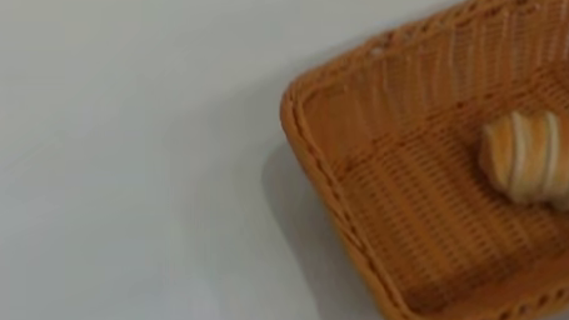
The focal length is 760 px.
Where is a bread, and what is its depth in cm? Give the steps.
Pixel: (557, 161)
Opposite edges: (550, 203), (557, 114)
Apparent span = √((557 − 550)² + (203 − 114)²) = 89 px
Physical span ≈ 6.0 cm
Distance = focal length × physical span / apparent span = 760 × 6.0 / 89 = 51.2 cm
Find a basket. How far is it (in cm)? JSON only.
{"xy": [377, 184], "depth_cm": 54.4}
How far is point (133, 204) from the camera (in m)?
0.55
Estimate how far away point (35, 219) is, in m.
0.55
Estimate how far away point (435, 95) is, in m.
0.55
